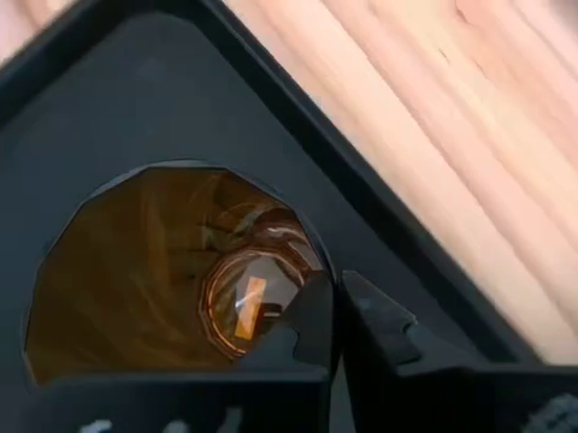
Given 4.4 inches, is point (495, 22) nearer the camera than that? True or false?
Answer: False
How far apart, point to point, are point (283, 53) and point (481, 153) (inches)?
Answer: About 5.8 inches
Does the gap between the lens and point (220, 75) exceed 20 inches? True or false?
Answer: False
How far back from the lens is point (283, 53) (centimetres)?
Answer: About 27.0 centimetres
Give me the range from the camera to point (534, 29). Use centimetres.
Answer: About 24.8 centimetres
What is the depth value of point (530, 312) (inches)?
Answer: About 9.2 inches
